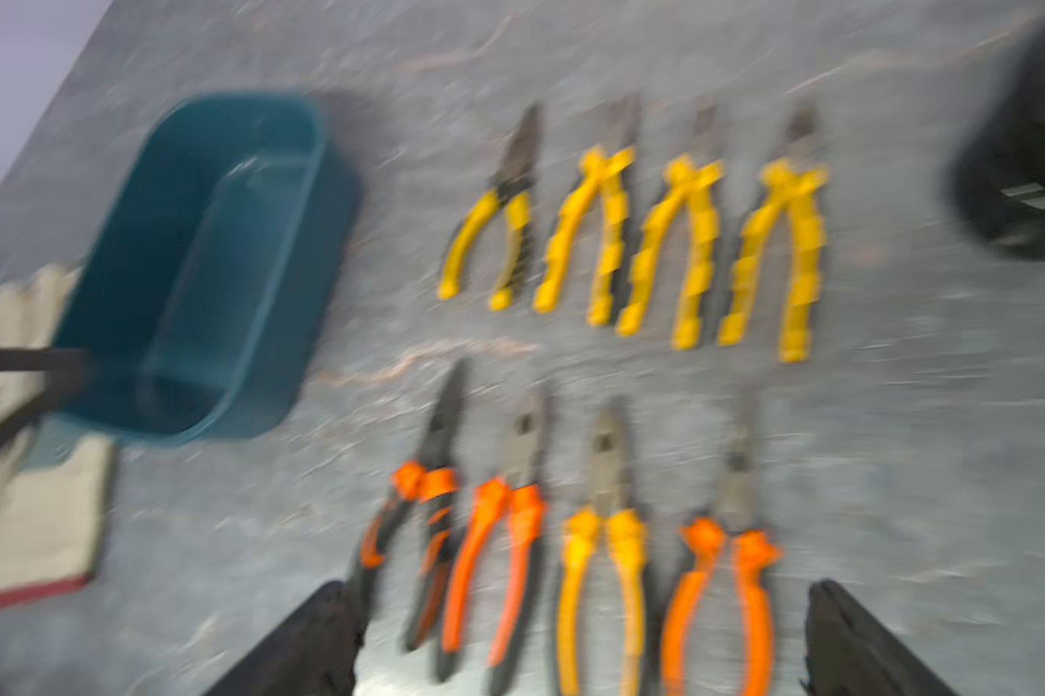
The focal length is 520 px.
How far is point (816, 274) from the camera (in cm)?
32.8
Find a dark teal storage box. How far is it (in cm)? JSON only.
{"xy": [204, 288], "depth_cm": 42.4}
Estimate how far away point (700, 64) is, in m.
0.41
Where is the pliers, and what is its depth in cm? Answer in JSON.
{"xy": [510, 186], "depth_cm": 39.0}
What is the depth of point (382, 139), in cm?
44.6
